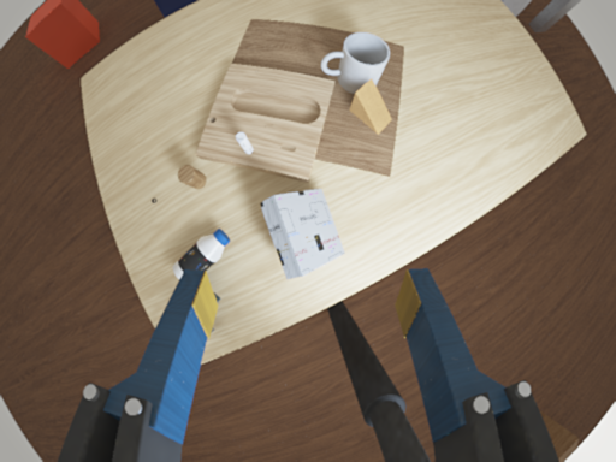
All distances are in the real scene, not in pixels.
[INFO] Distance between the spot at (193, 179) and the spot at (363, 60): 39.7 cm
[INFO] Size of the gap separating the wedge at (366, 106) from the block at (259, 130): 4.0 cm
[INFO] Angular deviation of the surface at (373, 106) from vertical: 46 degrees
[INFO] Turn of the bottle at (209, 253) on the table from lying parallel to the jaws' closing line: 41 degrees
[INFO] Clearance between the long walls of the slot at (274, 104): 5.4 cm
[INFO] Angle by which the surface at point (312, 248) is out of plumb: 41 degrees
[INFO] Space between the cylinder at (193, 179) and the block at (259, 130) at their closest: 2.5 cm
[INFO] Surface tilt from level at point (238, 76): 0 degrees
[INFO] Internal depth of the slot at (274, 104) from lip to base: 2.3 cm
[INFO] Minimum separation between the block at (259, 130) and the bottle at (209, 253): 11.4 cm
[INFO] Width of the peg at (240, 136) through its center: 1.5 cm
